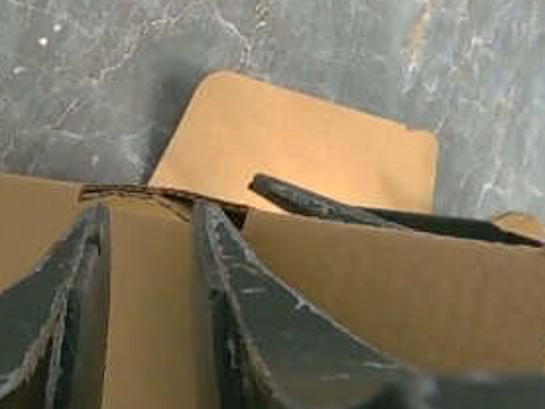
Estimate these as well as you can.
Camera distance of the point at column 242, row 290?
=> 10.0 centimetres
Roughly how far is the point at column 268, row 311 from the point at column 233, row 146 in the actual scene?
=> 21.7 centimetres
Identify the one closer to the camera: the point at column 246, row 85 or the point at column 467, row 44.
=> the point at column 246, row 85
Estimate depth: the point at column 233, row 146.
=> 30.8 centimetres
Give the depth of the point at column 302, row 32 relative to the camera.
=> 33.5 centimetres
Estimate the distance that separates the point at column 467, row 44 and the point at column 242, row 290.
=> 35.8 centimetres
